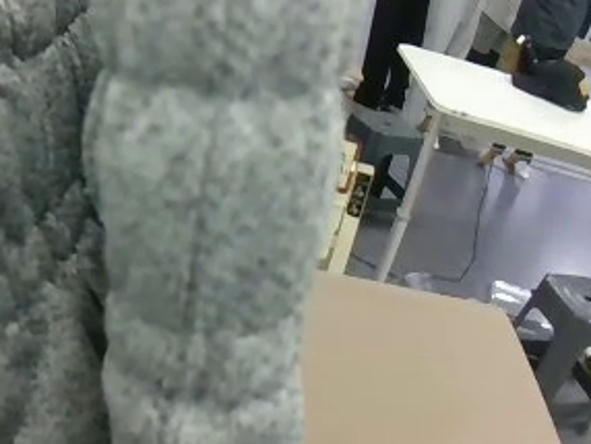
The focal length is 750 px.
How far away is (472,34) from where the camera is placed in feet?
13.284

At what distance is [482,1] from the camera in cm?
402.2

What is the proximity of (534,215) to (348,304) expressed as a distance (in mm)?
3237

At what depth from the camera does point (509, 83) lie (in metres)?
2.247

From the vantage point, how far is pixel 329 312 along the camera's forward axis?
2.784 feet

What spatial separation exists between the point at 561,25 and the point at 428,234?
5.079 feet

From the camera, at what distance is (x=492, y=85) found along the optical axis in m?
2.158

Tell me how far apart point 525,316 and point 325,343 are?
1.769 meters

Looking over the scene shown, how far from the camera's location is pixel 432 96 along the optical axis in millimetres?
1848

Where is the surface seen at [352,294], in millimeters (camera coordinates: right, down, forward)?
(70, 87, 897)

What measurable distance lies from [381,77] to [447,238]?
1.454 meters

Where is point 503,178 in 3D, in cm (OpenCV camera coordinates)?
(123.0, -24.5, 428.8)

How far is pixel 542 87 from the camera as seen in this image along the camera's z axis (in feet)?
7.047

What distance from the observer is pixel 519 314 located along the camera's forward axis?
2340 millimetres

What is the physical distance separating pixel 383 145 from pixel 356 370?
8.080 ft

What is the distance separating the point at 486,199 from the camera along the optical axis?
3.907 meters

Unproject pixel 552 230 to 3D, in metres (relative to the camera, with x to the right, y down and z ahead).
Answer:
(1.354, 0.049, 3.764)
